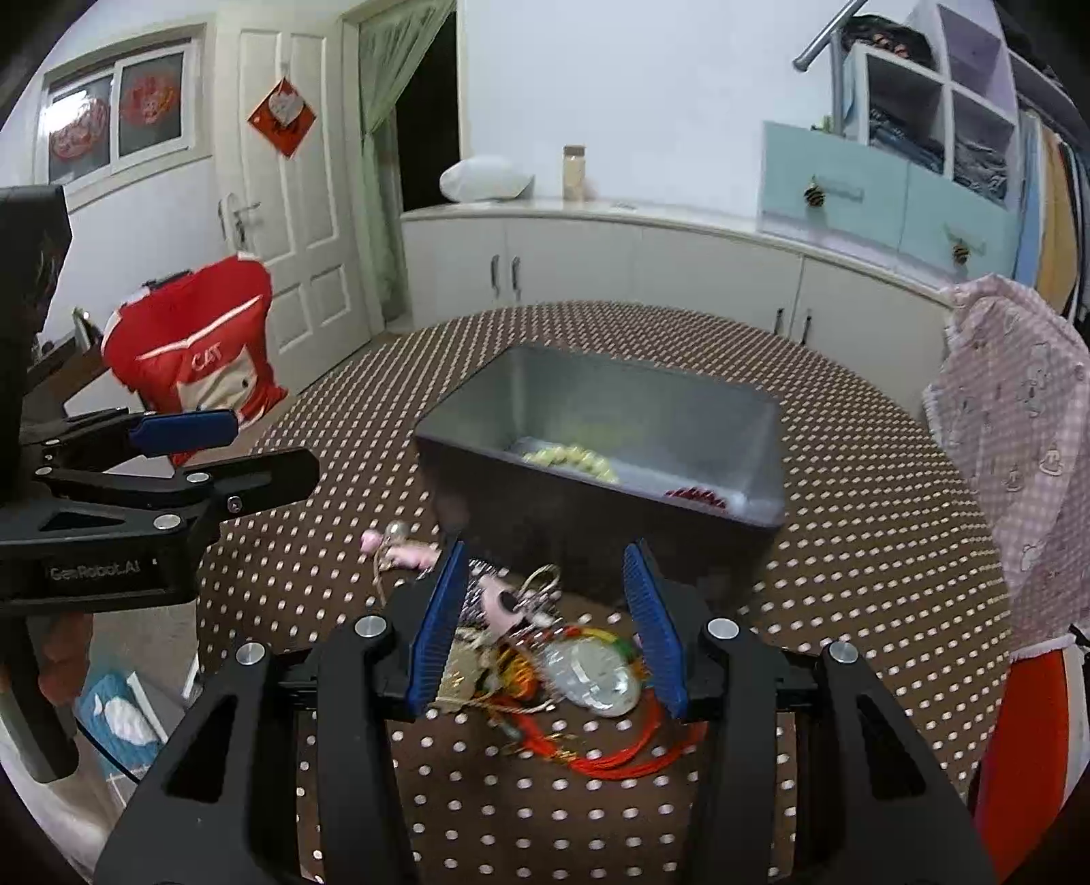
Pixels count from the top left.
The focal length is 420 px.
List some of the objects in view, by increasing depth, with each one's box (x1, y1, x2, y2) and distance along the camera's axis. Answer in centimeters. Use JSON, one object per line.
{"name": "red cord bracelet", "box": [512, 692, 705, 780], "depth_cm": 11.2}
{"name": "silver oval pendant", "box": [540, 637, 640, 718], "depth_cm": 13.6}
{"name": "pink figurine keychain", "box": [361, 523, 527, 639], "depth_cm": 18.3}
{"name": "gray metal box", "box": [415, 345, 785, 610], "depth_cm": 21.7}
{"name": "white plastic bag", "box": [439, 155, 533, 202], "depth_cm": 121.2}

